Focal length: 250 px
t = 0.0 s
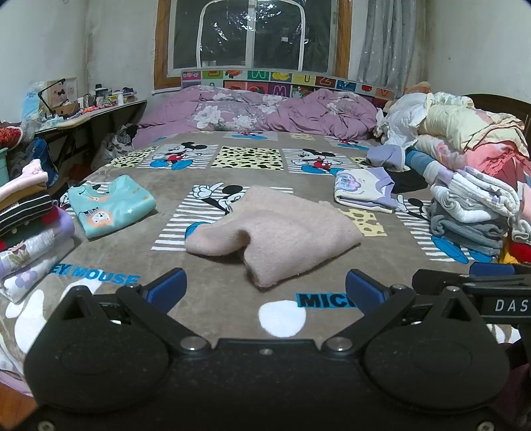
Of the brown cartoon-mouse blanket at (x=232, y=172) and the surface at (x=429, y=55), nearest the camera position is the brown cartoon-mouse blanket at (x=232, y=172).
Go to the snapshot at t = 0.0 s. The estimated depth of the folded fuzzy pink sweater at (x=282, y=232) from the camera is 392 millimeters.
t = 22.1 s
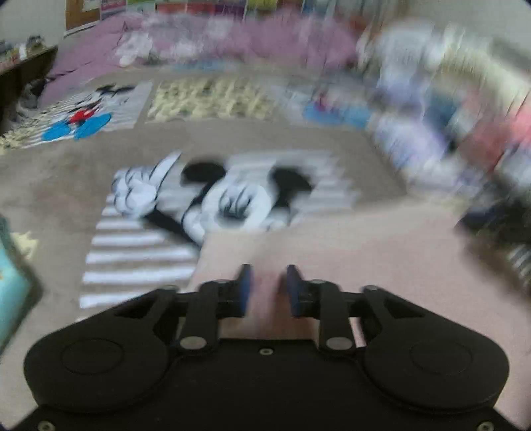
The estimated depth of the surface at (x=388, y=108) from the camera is 650 millimeters.
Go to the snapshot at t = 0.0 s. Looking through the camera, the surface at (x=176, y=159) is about 941 millimeters away.
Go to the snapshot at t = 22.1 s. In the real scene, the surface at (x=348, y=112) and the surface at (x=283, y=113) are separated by 184 millimeters, point to point.
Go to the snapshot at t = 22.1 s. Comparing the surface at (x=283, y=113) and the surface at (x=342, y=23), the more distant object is the surface at (x=342, y=23).
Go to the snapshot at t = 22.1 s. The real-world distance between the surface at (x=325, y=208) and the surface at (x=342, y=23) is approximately 1326 millimeters.
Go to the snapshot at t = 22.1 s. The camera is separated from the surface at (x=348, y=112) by 537 millimeters.
